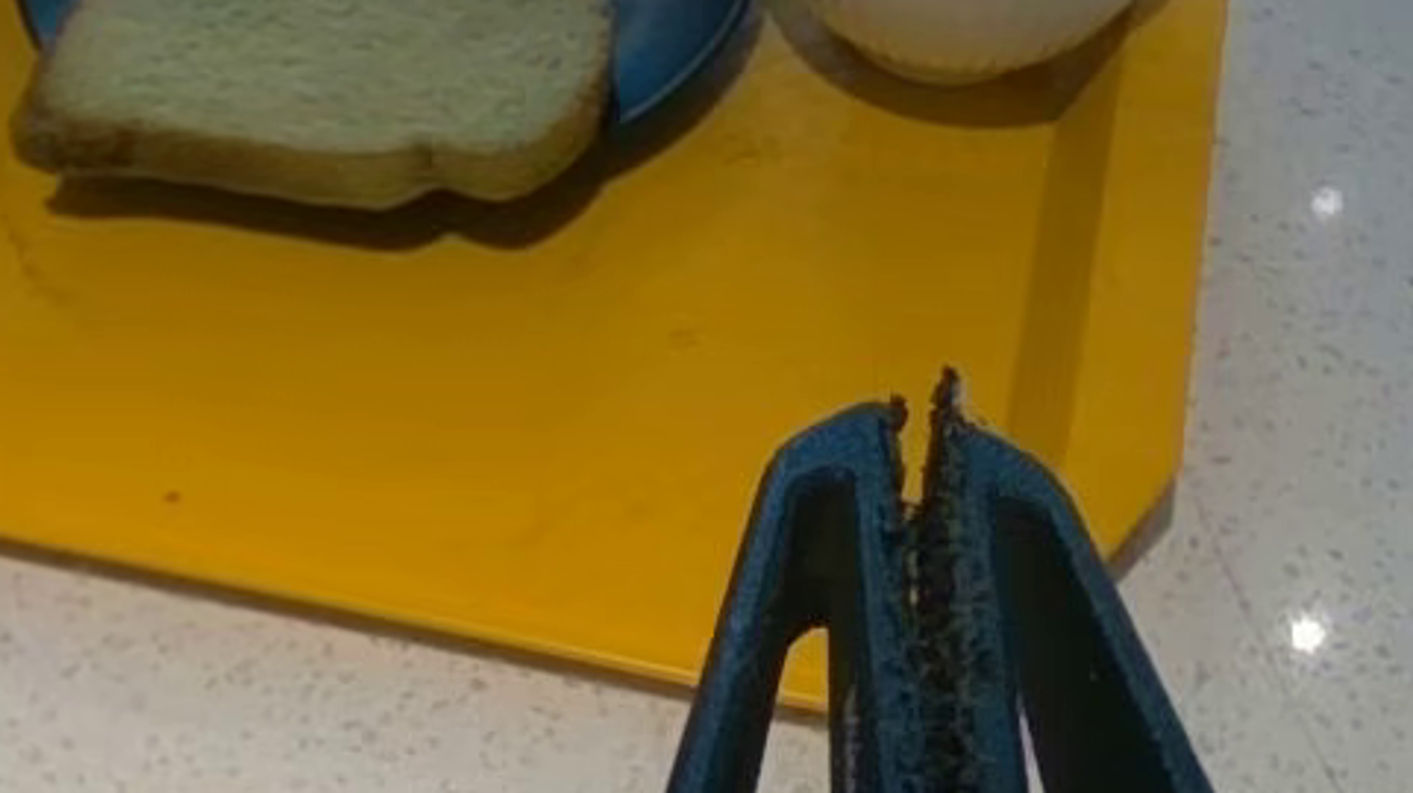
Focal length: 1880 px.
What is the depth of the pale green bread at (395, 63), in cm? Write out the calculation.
Real size ≈ 13.6 cm
Endpoints: (66, 24), (606, 88)
Size in pixels = √((606 - 66)² + (88 - 24)²) = 544 px
Depth = focal length × real size / size in pixels = 1880 × 13.6 / 544 = 47.0 cm
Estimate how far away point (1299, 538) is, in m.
0.431
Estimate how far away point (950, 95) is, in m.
0.507
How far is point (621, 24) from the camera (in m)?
0.507
